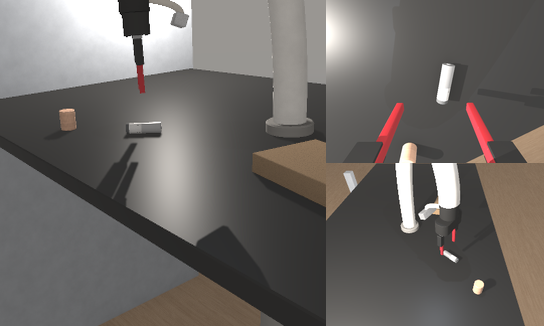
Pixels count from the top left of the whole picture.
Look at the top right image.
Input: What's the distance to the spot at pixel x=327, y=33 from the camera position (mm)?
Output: ~175mm
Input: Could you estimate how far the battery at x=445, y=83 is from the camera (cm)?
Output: ~19.4cm
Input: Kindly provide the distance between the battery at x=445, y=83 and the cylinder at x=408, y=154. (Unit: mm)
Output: ~163mm
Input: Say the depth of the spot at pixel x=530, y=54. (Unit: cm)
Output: ~20.6cm
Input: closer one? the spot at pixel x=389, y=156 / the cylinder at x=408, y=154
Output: the cylinder at x=408, y=154
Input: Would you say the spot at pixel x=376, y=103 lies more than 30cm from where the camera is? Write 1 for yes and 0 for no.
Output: 0
